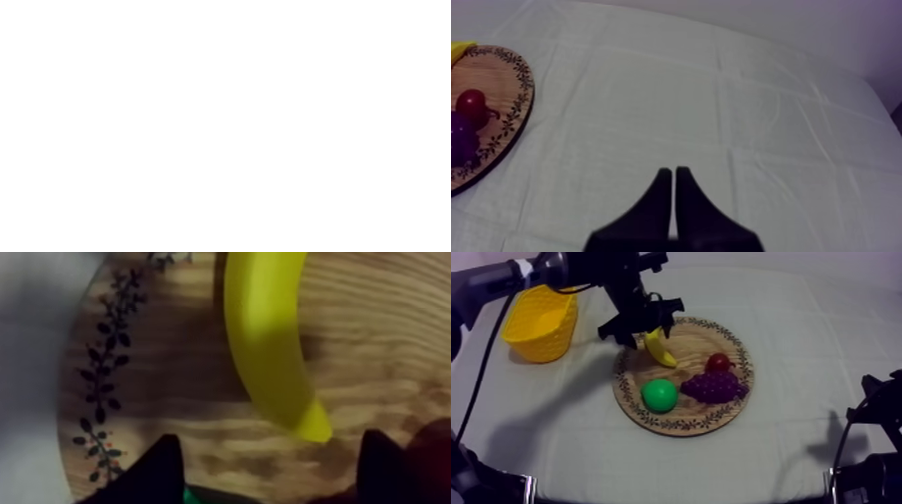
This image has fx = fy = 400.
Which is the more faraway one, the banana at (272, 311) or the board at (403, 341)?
The board
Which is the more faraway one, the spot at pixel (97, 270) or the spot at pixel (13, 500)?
The spot at pixel (13, 500)
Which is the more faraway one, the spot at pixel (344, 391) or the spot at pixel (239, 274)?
The spot at pixel (344, 391)
